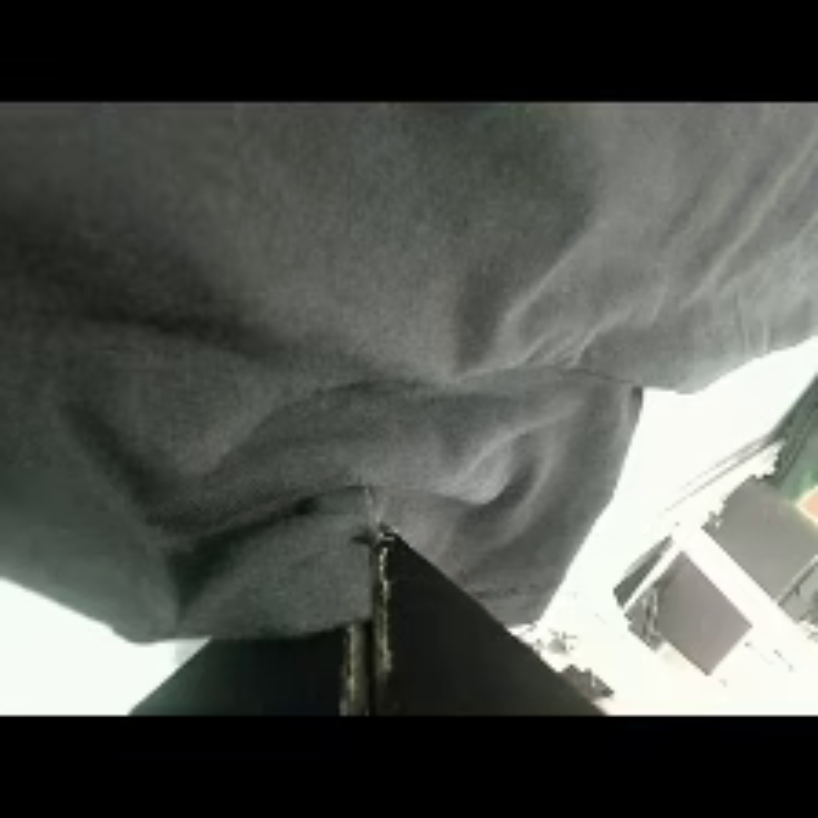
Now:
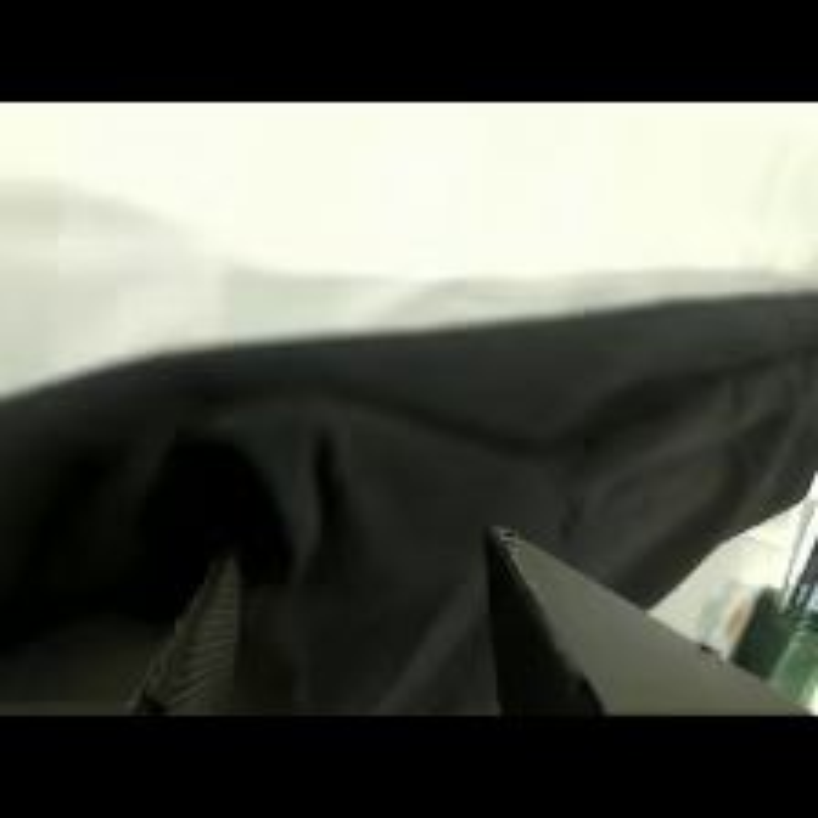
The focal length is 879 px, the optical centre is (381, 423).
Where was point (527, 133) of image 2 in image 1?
out of view
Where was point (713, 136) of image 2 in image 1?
out of view
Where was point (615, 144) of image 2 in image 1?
out of view
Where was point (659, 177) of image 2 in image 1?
out of view
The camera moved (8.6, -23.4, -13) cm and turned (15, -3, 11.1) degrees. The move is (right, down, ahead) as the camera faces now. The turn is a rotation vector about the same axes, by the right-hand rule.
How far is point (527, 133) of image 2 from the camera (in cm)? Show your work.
Match in image 1: out of view, so can't triangulate
Depth by eye: about 26.7 cm
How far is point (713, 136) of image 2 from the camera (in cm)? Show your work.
Match in image 1: out of view, so can't triangulate
Depth by eye: about 36.8 cm
